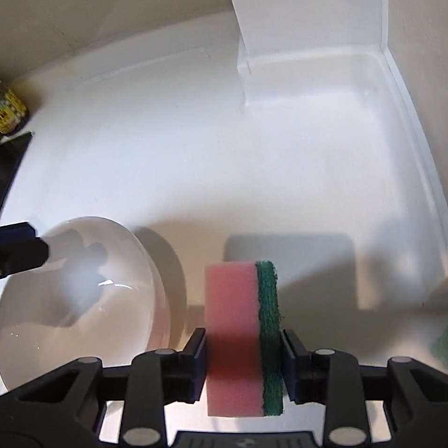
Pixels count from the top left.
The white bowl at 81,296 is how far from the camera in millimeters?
around 303 mm
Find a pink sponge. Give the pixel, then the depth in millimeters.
231,325, 138 mm
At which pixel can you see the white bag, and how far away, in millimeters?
not visible
